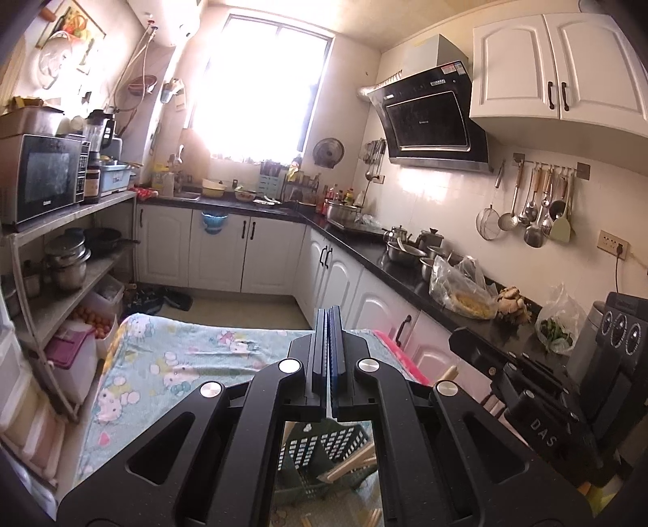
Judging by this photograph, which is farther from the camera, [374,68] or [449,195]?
[374,68]

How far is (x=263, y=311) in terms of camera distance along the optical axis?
1796mm

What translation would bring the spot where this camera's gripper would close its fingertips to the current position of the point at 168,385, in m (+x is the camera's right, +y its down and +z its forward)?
(-0.318, 0.224, 0.262)

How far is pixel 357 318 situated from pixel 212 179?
1.695 metres

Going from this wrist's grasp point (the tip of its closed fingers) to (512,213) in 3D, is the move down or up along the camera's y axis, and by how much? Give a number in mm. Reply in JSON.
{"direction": "up", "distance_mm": 250}

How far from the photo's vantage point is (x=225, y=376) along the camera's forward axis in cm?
47.6

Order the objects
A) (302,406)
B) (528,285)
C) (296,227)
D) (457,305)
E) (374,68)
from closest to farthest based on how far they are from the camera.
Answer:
(302,406), (457,305), (528,285), (296,227), (374,68)

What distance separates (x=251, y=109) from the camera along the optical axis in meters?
1.945

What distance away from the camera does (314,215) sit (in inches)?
77.18

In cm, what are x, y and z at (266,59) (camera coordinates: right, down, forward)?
(-55.2, -193.3, 181.2)

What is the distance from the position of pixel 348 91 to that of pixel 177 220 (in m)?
1.978

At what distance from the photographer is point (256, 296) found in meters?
1.947

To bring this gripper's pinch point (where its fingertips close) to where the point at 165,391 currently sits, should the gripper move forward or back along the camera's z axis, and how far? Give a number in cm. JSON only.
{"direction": "forward", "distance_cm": 24.4}

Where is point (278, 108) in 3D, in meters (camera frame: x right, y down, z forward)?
(-0.428, -1.420, 2.022)

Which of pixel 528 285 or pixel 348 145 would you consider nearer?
pixel 528 285

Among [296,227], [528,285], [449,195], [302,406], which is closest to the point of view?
[302,406]

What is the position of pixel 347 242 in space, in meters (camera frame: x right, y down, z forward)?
(0.119, -0.083, 1.253)

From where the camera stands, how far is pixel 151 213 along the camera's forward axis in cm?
138.4

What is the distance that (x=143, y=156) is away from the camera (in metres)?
1.423

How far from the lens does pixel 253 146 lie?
206.0cm

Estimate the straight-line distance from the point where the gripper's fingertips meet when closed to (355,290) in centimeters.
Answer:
104.0

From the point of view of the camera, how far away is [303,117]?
212.9cm

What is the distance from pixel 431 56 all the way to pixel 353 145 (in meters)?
1.325

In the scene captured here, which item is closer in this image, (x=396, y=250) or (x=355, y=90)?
(x=396, y=250)

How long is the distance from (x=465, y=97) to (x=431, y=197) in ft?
2.312

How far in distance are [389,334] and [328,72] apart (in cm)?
241.0

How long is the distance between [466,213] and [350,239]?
67.3 centimetres
